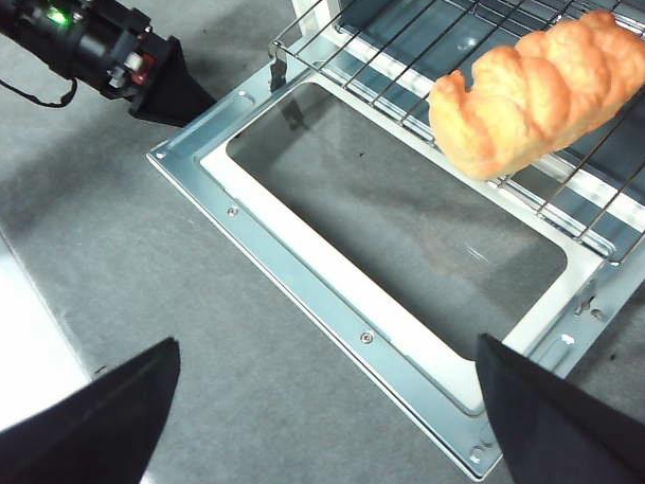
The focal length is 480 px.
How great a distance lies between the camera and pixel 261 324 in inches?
13.06

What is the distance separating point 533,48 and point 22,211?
1.349 feet

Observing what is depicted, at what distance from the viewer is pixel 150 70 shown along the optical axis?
1.111ft

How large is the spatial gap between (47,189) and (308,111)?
0.238 meters

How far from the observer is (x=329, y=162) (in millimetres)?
375

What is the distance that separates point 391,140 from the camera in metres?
0.373

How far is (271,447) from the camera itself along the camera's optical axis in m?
0.298

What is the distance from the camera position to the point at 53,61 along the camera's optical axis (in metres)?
0.322

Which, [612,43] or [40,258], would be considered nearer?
[612,43]

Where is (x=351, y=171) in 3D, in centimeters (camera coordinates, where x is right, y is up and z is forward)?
(2.2, 5.5, 36.8)

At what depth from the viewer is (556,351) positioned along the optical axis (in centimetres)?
26.9

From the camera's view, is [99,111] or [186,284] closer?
[186,284]

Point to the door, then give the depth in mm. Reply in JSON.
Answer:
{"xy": [299, 264], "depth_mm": 307}

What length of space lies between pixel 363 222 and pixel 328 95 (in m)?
0.126

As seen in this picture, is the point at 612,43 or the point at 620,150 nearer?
the point at 612,43

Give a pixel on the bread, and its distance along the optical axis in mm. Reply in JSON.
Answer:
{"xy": [541, 85], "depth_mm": 217}

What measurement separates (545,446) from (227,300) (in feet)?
0.911

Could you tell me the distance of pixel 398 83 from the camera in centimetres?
34.9

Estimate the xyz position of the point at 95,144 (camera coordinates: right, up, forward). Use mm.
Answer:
(-204, 88, 432)
